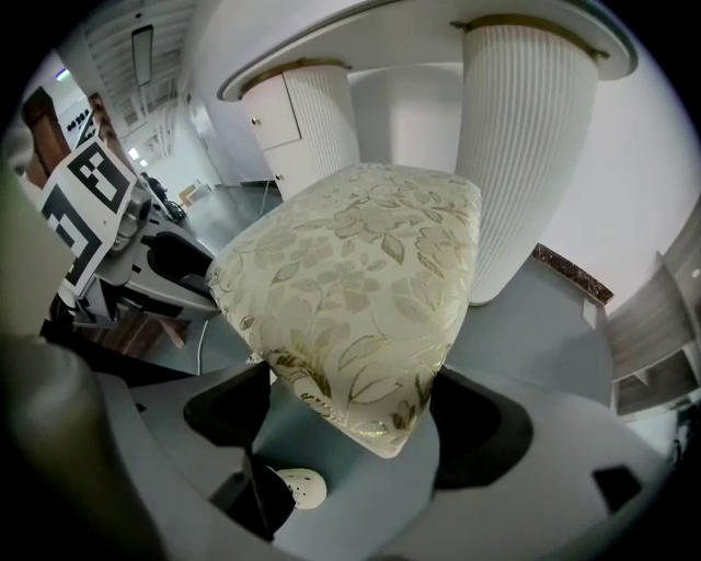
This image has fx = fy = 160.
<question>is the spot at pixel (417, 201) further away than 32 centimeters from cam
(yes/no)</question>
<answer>No</answer>
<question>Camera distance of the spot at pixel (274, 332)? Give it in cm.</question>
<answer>10.6 centimeters</answer>
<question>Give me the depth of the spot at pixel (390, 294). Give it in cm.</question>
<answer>10.6 centimeters</answer>
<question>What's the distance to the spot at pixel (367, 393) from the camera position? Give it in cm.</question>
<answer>8.0 centimeters</answer>
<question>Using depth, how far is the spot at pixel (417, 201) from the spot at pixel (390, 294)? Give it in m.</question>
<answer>0.108 meters</answer>
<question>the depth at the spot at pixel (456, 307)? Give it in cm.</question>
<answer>10.1 centimeters</answer>
